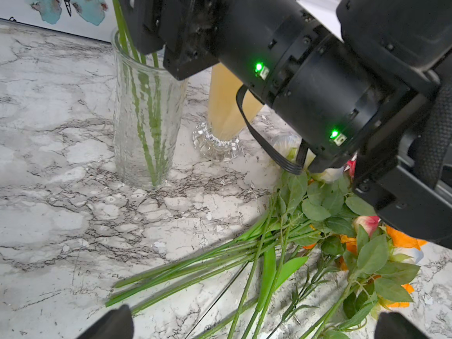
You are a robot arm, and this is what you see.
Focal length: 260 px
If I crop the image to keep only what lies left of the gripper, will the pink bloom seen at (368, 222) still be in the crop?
No
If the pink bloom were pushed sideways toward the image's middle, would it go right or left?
Left
